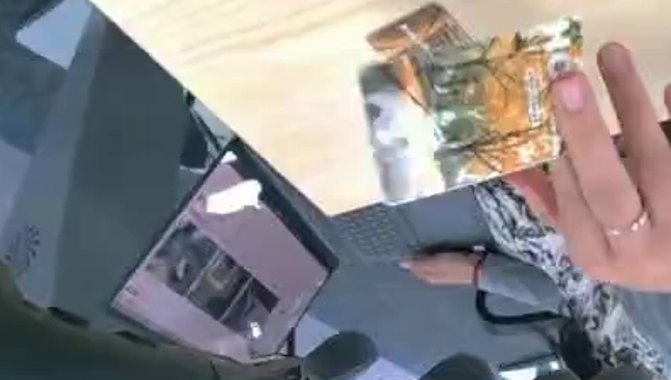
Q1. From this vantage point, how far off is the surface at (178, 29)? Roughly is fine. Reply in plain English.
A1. Around 453 mm.

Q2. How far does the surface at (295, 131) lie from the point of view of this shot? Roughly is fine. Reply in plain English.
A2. 538 mm.

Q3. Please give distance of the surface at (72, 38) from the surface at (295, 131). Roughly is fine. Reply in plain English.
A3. Roughly 1015 mm.

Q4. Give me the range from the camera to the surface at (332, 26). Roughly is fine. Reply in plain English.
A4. It's roughly 453 mm from the lens.

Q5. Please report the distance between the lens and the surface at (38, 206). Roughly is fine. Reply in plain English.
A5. The depth is 1197 mm.

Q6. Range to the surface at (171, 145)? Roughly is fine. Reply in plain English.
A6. 1351 mm.

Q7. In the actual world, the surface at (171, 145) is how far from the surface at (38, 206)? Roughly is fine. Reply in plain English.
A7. Estimated: 251 mm.

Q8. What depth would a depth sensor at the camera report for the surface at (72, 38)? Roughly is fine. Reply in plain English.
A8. 1420 mm.

